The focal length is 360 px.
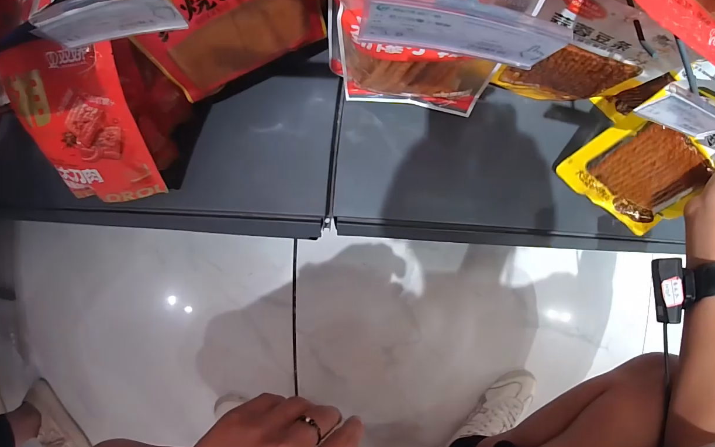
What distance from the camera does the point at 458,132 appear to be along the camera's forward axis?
1.485 ft

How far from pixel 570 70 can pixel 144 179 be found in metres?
0.52

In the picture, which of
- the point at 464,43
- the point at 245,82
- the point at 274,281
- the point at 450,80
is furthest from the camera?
the point at 274,281

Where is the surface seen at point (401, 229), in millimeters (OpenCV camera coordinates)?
(57, 8, 462)

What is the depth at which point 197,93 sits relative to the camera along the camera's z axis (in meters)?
0.38

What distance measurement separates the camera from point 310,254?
2.014 ft

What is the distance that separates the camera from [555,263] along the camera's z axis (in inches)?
24.89

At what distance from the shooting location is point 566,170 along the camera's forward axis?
0.43 meters

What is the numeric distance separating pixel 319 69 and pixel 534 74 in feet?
0.92

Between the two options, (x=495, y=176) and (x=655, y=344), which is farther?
(x=655, y=344)

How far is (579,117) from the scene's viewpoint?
469 millimetres

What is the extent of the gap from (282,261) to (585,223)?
499 millimetres

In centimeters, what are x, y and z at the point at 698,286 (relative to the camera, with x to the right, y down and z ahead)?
(33.0, 6.1, 22.9)

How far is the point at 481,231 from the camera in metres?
0.47

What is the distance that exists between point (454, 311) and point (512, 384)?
0.611 ft

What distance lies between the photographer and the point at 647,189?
1.178 feet

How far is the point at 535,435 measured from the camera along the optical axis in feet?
1.20

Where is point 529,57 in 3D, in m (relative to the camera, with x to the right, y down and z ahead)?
(0.088, -0.091, 0.162)

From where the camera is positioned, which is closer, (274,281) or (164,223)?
(164,223)

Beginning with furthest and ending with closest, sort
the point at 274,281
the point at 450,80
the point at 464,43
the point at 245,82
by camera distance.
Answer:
the point at 274,281 → the point at 245,82 → the point at 450,80 → the point at 464,43

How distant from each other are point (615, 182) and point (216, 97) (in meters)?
0.55

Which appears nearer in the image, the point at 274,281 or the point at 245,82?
the point at 245,82

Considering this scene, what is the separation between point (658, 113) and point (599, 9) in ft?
0.37
